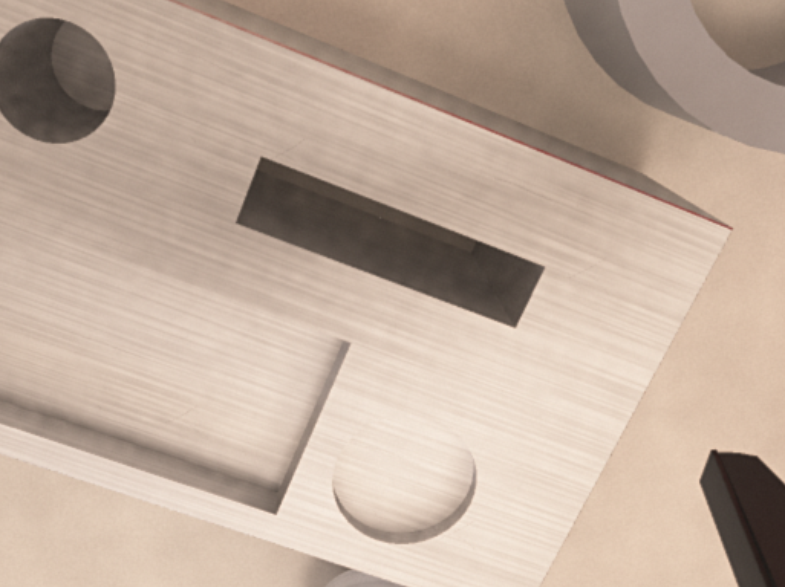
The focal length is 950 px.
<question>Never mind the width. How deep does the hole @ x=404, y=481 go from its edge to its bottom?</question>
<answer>Approx. 0.2 in</answer>
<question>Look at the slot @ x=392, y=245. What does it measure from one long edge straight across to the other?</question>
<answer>Approx. 0.6 in</answer>
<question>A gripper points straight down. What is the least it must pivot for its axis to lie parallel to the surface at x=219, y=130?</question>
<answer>Approx. 90 deg</answer>
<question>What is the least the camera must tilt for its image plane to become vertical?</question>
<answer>Approx. 70 deg</answer>
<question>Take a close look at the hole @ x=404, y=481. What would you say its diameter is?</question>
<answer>Approx. 1.4 in</answer>
